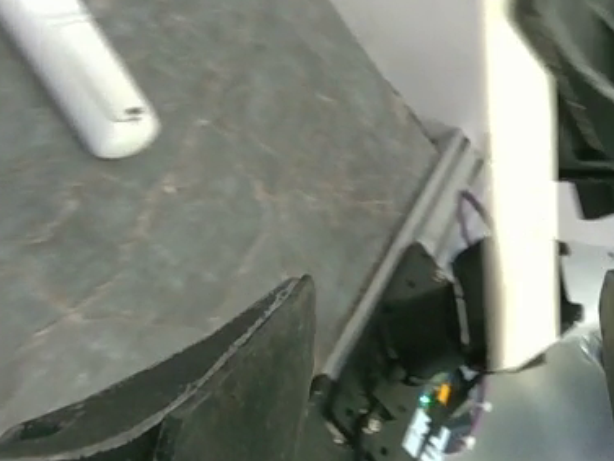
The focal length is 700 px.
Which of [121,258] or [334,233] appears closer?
[121,258]

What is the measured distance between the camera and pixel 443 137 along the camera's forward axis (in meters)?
0.747

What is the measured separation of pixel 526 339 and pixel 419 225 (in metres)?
0.479

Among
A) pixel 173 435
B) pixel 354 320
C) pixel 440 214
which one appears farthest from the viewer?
pixel 440 214

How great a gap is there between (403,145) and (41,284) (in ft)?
1.257

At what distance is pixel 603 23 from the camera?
174 millimetres

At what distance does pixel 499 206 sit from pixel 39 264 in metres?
0.290

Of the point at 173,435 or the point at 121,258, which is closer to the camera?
the point at 173,435

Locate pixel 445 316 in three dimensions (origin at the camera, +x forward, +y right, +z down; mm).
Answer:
(500, 100, 62)

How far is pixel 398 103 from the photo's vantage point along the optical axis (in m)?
0.700

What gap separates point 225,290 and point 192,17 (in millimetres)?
207

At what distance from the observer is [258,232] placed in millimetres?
499

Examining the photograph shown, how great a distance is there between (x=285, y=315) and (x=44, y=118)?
0.332 metres

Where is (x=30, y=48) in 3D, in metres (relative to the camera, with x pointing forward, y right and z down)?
(0.418, -0.146, -0.100)

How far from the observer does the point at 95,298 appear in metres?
0.401

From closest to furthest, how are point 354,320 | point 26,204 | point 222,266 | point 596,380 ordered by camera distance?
point 26,204 → point 222,266 → point 354,320 → point 596,380

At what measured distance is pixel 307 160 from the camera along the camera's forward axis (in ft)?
1.858

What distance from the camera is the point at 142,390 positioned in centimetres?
9.5

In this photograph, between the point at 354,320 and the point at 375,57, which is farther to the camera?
the point at 375,57

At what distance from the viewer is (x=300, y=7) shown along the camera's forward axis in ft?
2.084

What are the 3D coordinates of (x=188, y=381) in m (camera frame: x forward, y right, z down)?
(0.096, -0.014, 0.019)

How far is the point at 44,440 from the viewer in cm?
7.6

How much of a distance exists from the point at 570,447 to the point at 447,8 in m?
0.468
